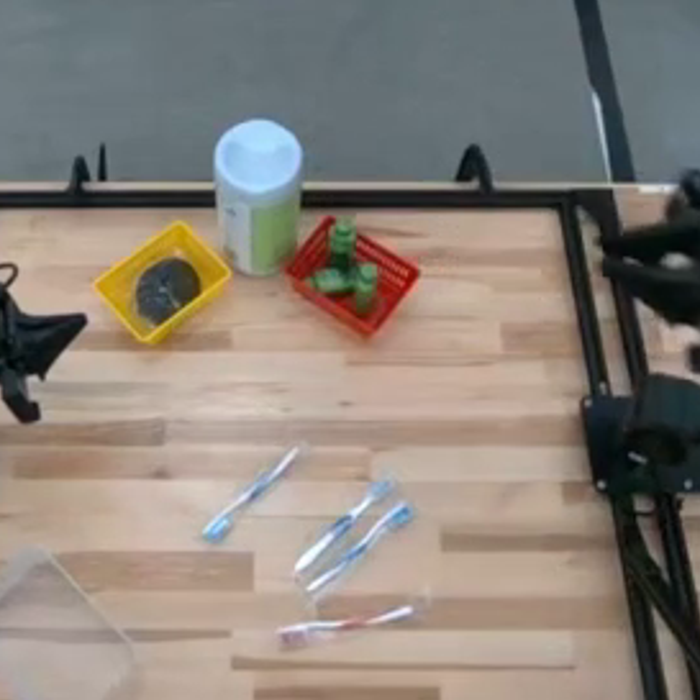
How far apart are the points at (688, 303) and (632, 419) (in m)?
0.33
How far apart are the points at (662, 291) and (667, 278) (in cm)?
1.9
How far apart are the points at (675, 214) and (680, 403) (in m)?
0.32
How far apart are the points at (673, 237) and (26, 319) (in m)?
0.63
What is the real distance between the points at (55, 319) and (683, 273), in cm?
60.3
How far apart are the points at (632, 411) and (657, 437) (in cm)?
4.0
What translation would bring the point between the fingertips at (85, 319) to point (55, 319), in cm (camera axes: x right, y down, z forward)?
-3.2, 0.0, -0.5
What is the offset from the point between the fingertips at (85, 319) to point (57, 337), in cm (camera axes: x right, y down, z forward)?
-2.7, 1.9, -1.6
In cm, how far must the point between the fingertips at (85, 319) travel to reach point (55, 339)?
4.0
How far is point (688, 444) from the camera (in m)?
0.91
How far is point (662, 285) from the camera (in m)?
0.65
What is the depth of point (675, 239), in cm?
67.4
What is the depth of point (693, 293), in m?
0.62
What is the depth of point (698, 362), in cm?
61.7
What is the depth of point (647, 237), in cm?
67.2
